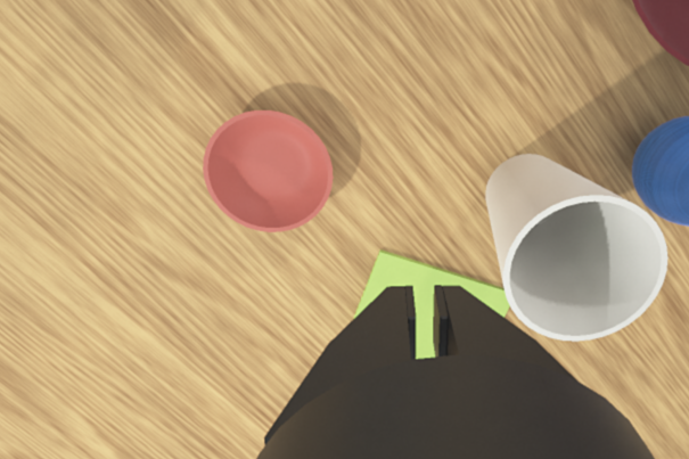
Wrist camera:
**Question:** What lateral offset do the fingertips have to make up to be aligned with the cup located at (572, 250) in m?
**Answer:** 0.10 right

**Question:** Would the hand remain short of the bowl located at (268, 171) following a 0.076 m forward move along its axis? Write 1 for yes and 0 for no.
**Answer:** 1

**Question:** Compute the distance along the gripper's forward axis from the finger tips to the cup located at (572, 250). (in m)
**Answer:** 0.15

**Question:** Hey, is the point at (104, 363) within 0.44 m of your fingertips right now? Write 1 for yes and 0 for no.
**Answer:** 1

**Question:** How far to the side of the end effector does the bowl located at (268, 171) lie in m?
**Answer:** 0.09 left

